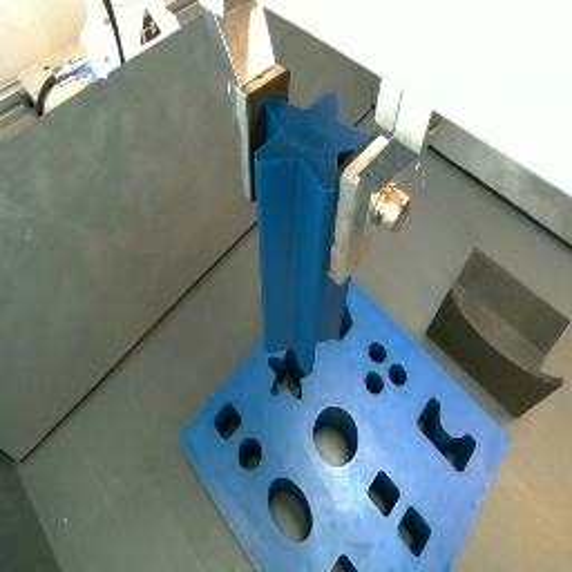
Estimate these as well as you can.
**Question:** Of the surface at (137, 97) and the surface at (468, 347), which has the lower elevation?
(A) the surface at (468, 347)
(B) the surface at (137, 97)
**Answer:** A

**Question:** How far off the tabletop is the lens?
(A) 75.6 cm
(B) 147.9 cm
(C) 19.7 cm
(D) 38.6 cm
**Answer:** D

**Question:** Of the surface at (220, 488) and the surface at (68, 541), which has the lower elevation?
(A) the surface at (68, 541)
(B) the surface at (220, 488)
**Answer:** A

